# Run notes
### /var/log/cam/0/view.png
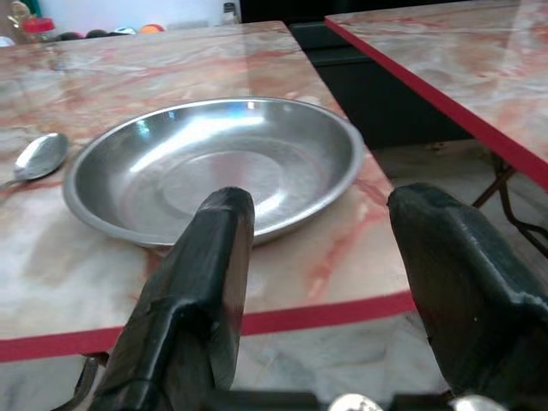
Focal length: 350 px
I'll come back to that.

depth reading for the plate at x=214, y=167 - 0.256 metres
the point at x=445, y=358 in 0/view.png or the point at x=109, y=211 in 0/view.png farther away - The point at x=109, y=211 in 0/view.png
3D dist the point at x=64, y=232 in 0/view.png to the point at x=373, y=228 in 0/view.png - 0.186 metres
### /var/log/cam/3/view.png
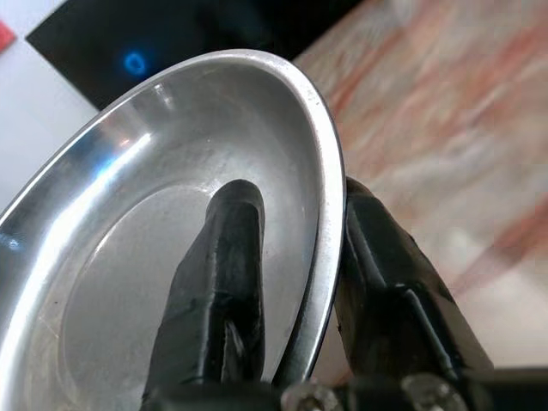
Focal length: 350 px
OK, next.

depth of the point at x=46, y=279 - 0.180 metres
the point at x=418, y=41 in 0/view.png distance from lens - 0.581 metres
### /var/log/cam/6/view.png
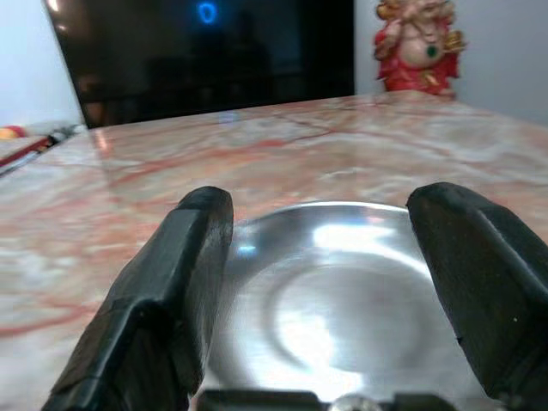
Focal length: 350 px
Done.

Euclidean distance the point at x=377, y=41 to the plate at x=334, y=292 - 1.433 metres
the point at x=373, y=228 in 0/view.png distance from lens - 0.197 metres
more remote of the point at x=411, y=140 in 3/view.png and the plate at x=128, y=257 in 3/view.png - The point at x=411, y=140 in 3/view.png
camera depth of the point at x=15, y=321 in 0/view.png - 0.160 metres
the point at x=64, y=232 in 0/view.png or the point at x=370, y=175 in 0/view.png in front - The point at x=64, y=232 in 0/view.png
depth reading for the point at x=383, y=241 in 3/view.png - 0.067 metres
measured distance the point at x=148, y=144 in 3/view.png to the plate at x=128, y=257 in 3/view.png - 0.062 metres
